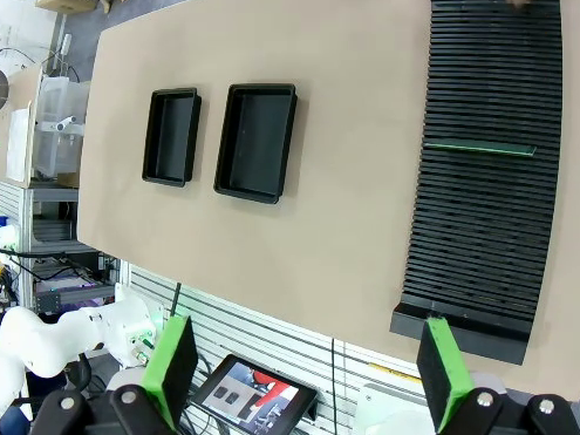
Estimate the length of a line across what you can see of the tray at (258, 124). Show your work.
Physical size ≈ 18.9 cm
Opposite edges: (246, 199), (263, 85)
Size in the image = sqrt((263 - 246)^2 + (199 - 85)^2) = 115 px
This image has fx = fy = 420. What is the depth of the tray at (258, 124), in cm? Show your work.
Distance = focal length * physical size / size in the image = 420 * 18.9 / 115 = 69.0 cm
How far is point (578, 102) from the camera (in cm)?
42.4
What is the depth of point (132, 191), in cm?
90.8
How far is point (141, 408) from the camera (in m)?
0.086
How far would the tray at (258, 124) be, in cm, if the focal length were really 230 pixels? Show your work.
Distance = focal length * physical size / size in the image = 230 * 18.9 / 115 = 37.8 cm
